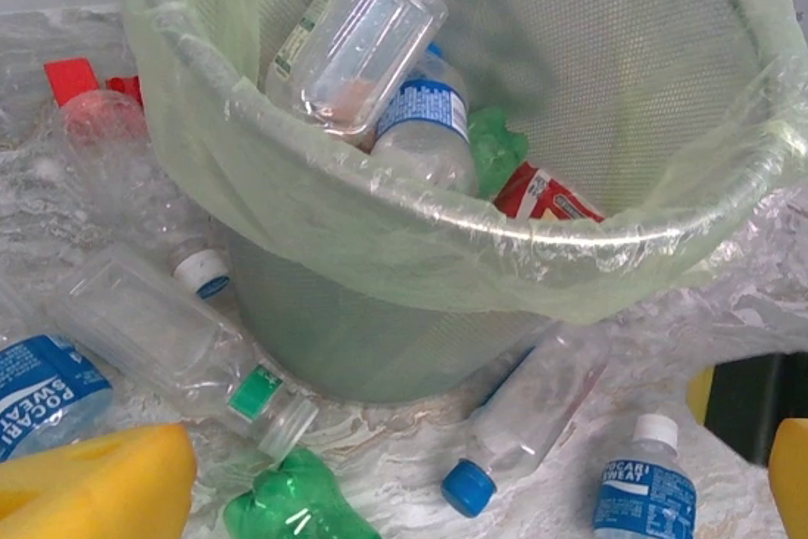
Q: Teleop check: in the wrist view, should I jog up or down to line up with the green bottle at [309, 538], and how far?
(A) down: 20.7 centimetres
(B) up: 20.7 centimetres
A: (A) down: 20.7 centimetres
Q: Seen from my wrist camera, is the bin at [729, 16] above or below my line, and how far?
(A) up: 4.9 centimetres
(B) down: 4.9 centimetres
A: (A) up: 4.9 centimetres
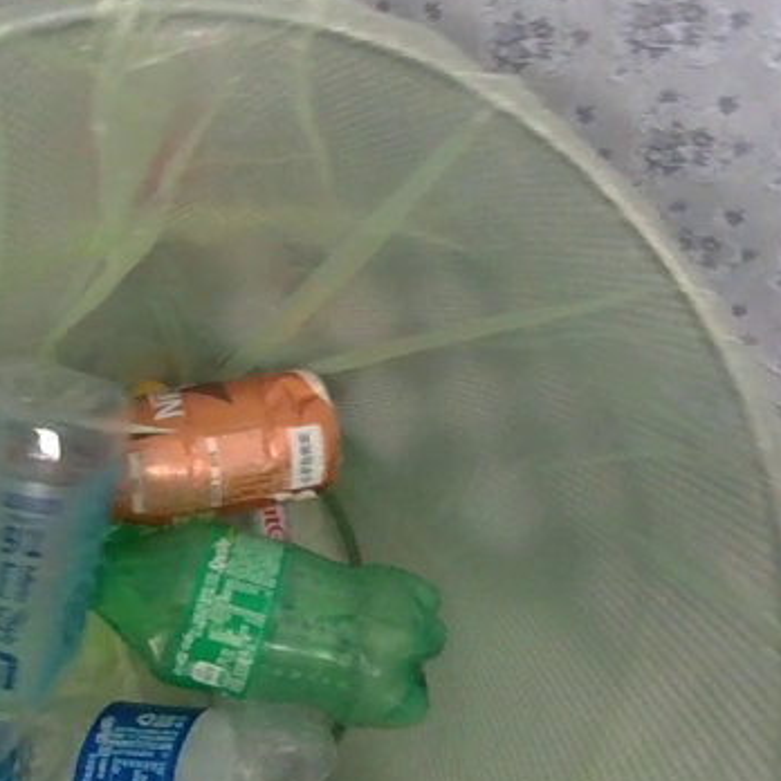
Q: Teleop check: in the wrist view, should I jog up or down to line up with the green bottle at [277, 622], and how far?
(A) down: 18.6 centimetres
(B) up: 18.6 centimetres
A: (A) down: 18.6 centimetres
